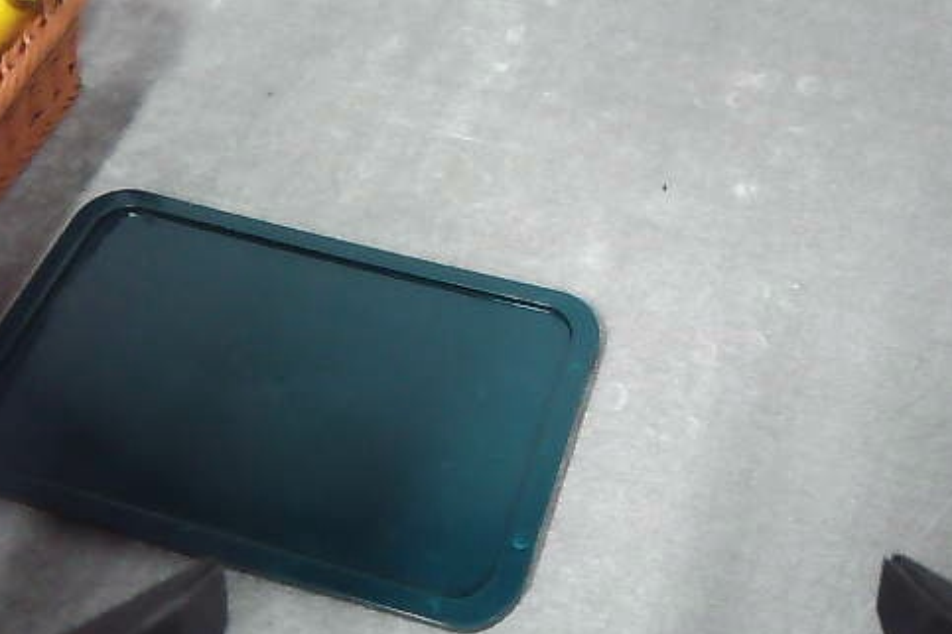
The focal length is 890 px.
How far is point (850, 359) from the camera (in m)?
0.41
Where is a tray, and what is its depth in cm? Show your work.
Position in the image: (280, 396)
Opposite edges: (3, 318), (563, 477)
Size in pixels = sqrt((563 - 3)^2 + (477 - 318)^2) = 582 px
True size: about 27.3 cm
Depth = focal length * true size / size in pixels = 890 * 27.3 / 582 = 41.7 cm
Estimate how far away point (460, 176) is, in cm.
46.9
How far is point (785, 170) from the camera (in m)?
0.47
